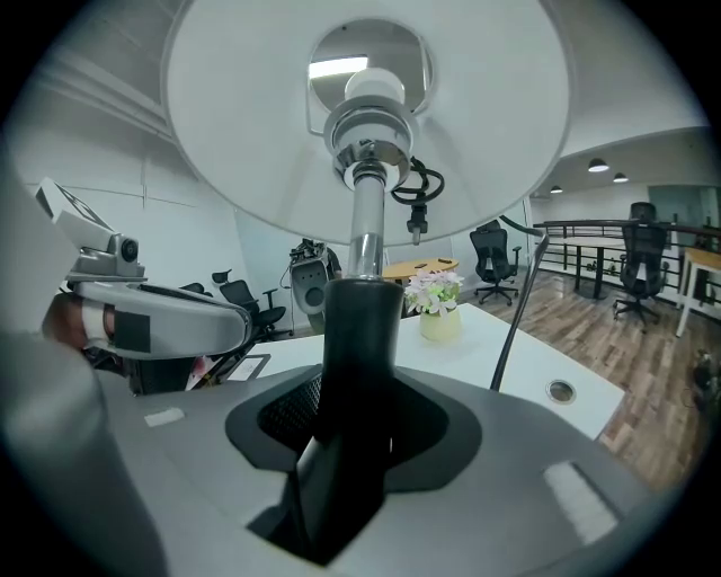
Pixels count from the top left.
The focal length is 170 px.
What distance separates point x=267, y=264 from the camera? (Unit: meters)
The camera sees point x=267, y=264 at a depth of 2.32 m.
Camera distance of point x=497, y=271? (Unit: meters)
The distance from the camera to point x=497, y=271 comes out to 1.76 m.
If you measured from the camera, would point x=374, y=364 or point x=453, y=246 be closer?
Weighing point x=374, y=364 against point x=453, y=246 for camera distance, the nearer is point x=374, y=364.
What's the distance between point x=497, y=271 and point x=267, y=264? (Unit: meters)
Taking depth into account, point x=497, y=271 and point x=267, y=264 are 3.11 m apart.
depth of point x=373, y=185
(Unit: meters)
From the viewpoint of this photo, point x=373, y=185 is 0.08 m away.
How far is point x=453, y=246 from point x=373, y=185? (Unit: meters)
A straight line from point x=453, y=246 to point x=373, y=185 would be 2.82 m long.
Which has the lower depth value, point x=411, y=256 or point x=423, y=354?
Between point x=411, y=256 and point x=423, y=354, the one that comes first in depth is point x=423, y=354.
